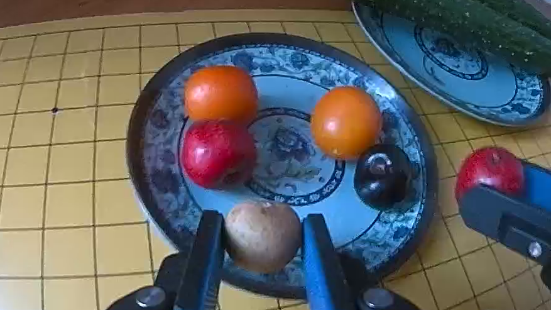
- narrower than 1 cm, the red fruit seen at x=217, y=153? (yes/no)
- no
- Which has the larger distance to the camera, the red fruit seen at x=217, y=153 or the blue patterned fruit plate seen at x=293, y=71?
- Checking the red fruit seen at x=217, y=153 against the blue patterned fruit plate seen at x=293, y=71, the farther from the camera turns out to be the blue patterned fruit plate.
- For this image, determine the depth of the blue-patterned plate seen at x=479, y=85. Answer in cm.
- Looking through the camera, the blue-patterned plate seen at x=479, y=85 is about 25.0 cm away.
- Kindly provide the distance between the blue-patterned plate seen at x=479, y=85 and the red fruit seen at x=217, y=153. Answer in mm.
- In the real scene, the blue-patterned plate seen at x=479, y=85 and the red fruit seen at x=217, y=153 are separated by 207 mm, point to point.
